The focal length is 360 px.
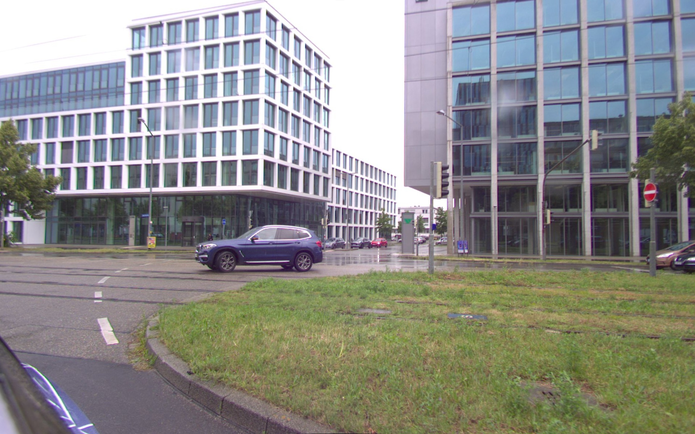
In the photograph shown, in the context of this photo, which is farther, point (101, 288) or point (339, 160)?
point (339, 160)

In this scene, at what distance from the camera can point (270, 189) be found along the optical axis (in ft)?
138

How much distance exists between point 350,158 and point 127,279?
64.0 metres

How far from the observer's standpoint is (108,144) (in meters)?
45.9

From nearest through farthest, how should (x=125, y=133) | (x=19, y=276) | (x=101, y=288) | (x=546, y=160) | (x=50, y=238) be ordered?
(x=101, y=288) < (x=19, y=276) < (x=546, y=160) < (x=125, y=133) < (x=50, y=238)

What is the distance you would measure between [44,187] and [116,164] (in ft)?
38.7

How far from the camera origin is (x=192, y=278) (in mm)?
10973

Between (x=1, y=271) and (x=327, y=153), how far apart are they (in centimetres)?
4385

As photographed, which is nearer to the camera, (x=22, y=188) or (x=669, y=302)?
(x=669, y=302)

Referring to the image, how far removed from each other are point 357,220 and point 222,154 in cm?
3771

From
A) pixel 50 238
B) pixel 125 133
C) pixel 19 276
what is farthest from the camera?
pixel 50 238

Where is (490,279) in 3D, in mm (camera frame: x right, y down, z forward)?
(4477, 1866, 10908)

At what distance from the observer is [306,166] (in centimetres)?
5028

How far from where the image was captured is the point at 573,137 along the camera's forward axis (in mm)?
33426

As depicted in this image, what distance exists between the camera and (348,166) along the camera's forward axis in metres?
70.7

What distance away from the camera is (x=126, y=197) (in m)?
47.8

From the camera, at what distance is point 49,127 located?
4915 centimetres

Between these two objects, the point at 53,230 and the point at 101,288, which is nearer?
the point at 101,288

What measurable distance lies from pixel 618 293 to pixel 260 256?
33.9ft

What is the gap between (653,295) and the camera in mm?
8387

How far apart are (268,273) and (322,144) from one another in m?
41.4

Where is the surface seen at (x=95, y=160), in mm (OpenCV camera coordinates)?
(-32056, -6956, 46988)

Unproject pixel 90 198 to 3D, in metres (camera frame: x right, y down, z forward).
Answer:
(-33.15, -2.30, 47.58)
